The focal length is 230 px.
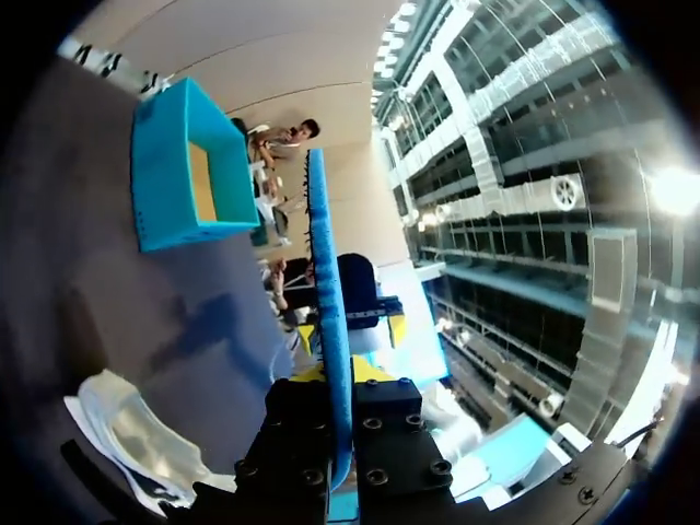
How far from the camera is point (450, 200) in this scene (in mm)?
5196

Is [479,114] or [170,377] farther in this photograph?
[479,114]

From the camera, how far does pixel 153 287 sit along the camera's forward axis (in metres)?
0.303

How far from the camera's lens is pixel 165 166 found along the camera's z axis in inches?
10.23

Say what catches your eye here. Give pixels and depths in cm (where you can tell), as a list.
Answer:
- insole (329, 317): 7.4 cm
- shoe (131, 438)

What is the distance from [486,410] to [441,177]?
6510 mm

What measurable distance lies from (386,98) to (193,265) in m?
6.507

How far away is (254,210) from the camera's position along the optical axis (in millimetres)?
628

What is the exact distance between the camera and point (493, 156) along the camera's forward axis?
10.616 feet

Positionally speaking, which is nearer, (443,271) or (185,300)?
(185,300)

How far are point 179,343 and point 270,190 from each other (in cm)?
145.0

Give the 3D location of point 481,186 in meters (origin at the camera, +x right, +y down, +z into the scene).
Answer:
(2.562, -1.568, 3.704)

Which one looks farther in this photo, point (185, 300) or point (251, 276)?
point (251, 276)

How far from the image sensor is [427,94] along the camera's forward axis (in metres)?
4.139

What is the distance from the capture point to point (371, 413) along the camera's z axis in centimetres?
6.7

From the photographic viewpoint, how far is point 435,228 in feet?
20.284

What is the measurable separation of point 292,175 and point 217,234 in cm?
197.6

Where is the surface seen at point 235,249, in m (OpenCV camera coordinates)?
(-0.395, -0.065, 0.747)
